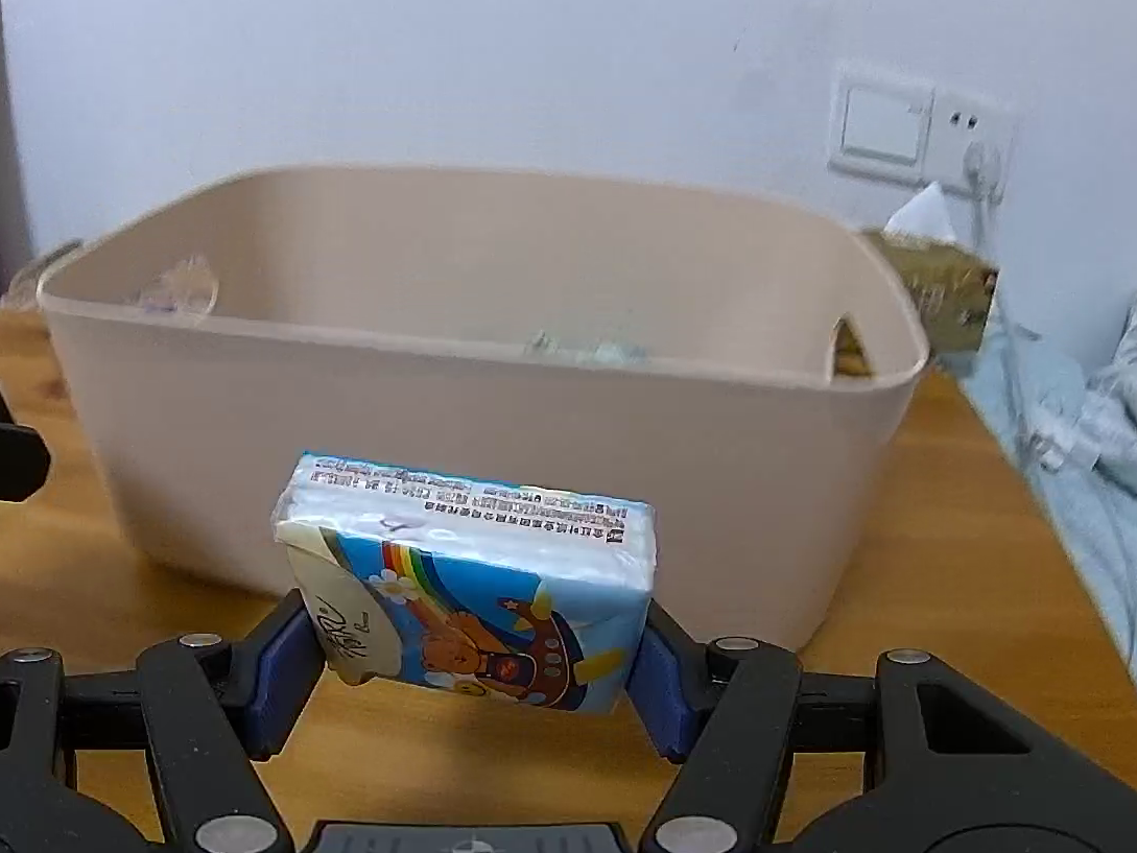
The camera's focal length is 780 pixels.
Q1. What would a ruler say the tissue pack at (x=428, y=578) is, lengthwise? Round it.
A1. Roughly 0.06 m.

